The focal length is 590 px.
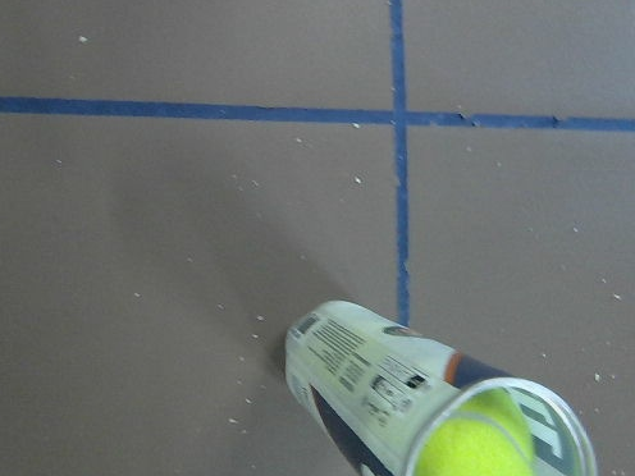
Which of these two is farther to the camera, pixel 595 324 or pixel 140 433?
pixel 595 324

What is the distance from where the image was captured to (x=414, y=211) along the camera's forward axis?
0.424 meters

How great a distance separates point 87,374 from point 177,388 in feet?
0.187

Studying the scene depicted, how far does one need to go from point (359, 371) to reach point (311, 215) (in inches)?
5.64

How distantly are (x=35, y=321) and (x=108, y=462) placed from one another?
0.333 feet

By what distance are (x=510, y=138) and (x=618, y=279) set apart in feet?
0.476

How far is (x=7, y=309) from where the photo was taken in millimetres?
357

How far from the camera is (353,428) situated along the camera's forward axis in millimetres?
268

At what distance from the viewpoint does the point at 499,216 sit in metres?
0.445

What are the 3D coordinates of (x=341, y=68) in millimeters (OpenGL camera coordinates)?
(16, 116, -403)

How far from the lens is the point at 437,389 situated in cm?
24.5

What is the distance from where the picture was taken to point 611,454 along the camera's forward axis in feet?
1.587

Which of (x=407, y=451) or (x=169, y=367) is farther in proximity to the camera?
(x=169, y=367)

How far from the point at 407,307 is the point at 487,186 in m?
0.107

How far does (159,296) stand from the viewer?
1.249ft

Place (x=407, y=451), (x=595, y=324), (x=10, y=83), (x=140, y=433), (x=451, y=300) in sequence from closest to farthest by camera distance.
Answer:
(x=407, y=451) < (x=10, y=83) < (x=140, y=433) < (x=451, y=300) < (x=595, y=324)

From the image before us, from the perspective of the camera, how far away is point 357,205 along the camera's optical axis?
412 mm

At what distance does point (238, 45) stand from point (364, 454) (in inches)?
10.38

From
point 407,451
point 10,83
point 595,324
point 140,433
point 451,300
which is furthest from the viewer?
point 595,324

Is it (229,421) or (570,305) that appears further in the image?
(570,305)

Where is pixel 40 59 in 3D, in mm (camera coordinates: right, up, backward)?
(-170, 110, -353)

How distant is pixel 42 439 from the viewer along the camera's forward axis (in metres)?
0.367

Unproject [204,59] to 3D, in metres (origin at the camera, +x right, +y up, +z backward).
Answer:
(-0.074, 0.116, -0.379)
